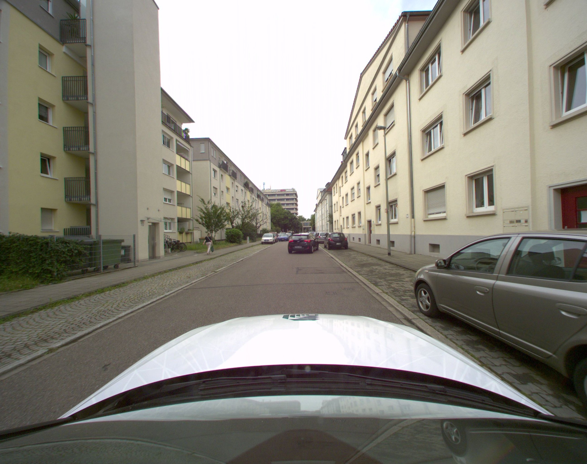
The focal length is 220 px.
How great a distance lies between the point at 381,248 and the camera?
51.8ft

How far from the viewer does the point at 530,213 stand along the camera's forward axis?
6065mm

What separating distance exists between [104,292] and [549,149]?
12626 mm

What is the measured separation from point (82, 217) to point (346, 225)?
26311mm

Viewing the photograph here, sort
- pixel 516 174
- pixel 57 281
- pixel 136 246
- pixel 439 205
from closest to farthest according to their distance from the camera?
1. pixel 516 174
2. pixel 57 281
3. pixel 439 205
4. pixel 136 246

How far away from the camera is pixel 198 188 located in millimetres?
31215

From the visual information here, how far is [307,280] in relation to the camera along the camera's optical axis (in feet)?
22.2

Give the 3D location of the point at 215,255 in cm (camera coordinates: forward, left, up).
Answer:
(1590, 597, -175)

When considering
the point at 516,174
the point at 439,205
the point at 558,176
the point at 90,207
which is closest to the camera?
the point at 558,176

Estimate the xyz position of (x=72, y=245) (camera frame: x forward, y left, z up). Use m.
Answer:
(7.48, 7.68, -0.50)

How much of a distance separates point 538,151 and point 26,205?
19952mm

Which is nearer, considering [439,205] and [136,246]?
[439,205]

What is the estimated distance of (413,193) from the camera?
1214 cm

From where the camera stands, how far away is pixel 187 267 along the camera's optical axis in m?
10.8

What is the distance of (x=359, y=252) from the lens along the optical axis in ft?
48.9

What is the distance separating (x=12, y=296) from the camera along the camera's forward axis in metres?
5.66

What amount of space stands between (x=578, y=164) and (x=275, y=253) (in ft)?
47.1

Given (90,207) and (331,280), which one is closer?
(331,280)

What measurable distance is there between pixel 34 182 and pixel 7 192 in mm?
1236

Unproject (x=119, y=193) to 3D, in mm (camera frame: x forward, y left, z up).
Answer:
(12119, 9835, 2014)

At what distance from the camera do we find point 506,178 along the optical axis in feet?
22.0

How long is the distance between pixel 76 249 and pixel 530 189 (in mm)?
14420

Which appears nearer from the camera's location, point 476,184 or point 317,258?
point 476,184
